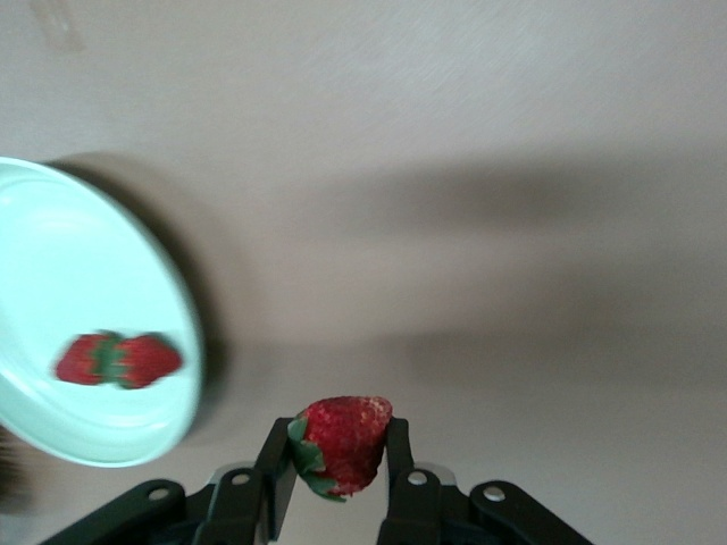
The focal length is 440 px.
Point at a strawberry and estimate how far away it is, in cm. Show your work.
Pixel: (336, 437)
Edges: (340, 396), (340, 500)
Size in pixels = 500 - 396 = 104 px
Physical size ≈ 3.2 cm
Distance from the camera = focal length * physical size / size in pixels = 440 * 3.2 / 104 = 13.5 cm
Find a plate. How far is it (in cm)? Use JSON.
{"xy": [84, 269], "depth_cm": 26.3}
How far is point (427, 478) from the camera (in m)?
0.117
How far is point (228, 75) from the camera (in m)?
0.205
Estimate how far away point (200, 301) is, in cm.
25.4
